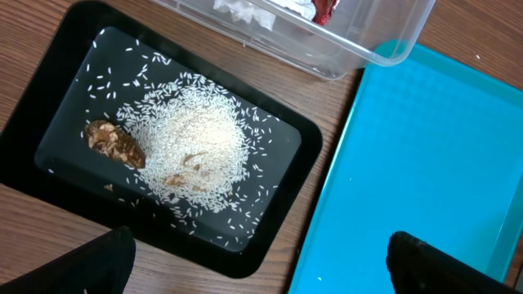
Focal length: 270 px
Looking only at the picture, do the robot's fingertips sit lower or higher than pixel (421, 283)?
The robot's fingertips are higher in the picture.
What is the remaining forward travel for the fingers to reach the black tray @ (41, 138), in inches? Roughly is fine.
About 7 in.
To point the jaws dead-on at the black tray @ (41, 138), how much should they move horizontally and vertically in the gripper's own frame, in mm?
The gripper should go 224 mm to the left and 36 mm down.
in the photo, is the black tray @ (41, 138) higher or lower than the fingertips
The black tray @ (41, 138) is higher in the photo.
